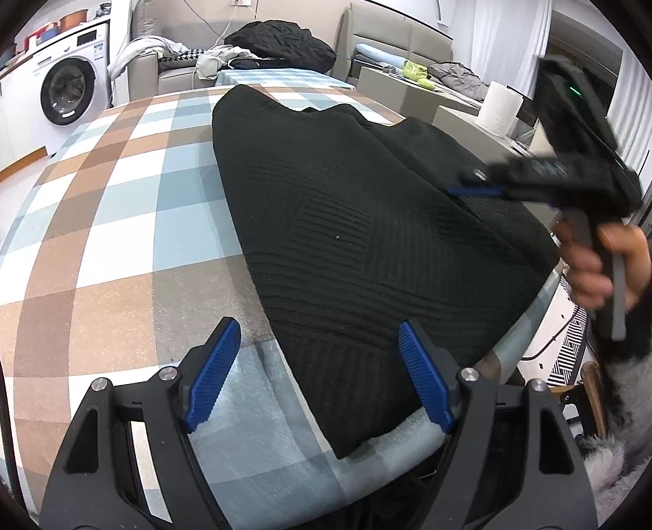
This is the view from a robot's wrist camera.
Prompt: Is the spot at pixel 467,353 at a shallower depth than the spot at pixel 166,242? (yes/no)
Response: yes

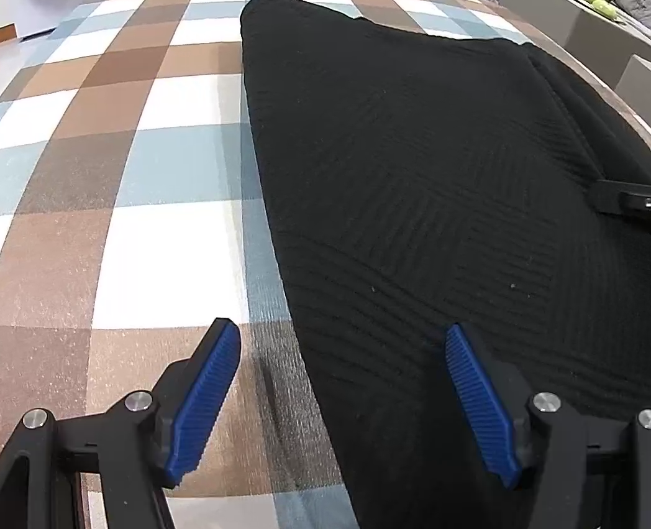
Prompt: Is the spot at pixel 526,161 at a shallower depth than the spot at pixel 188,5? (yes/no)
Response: yes

